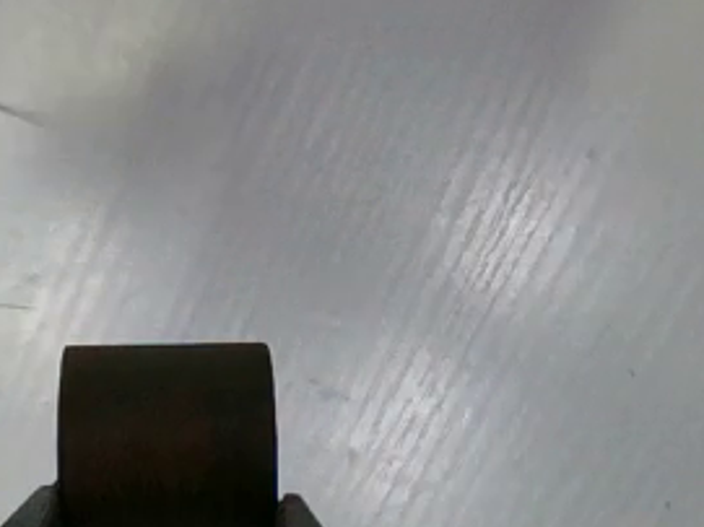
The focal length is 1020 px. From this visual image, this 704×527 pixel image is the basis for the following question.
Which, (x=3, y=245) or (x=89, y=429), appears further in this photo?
(x=3, y=245)

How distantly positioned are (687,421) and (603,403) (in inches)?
0.82

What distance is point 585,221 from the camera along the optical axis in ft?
0.778

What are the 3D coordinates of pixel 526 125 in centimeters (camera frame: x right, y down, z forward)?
(3.6, -2.9, 23.0)

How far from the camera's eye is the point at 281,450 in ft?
0.806

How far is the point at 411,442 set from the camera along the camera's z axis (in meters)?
0.248

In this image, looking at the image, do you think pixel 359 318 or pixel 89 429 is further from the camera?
pixel 359 318

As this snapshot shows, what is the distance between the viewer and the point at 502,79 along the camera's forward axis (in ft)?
0.746

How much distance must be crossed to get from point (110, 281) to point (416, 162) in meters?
0.074

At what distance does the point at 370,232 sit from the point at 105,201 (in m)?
0.060

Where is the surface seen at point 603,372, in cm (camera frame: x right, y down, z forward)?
(5.9, 2.6, 24.8)

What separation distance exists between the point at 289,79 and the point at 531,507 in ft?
0.393

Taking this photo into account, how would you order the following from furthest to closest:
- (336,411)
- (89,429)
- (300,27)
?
(336,411) > (300,27) > (89,429)

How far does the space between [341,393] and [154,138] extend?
74 mm

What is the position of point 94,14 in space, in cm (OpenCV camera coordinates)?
(-5.4, -5.2, 21.6)

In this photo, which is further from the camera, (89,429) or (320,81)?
(320,81)

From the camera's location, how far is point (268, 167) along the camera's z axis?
22.8 centimetres

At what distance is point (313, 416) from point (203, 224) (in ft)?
0.175

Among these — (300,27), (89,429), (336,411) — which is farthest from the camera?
(336,411)

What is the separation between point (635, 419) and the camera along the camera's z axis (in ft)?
0.825

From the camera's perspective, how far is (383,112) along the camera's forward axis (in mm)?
227

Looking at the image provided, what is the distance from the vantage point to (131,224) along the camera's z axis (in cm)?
22.8

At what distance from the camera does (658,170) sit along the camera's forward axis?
23.6 cm
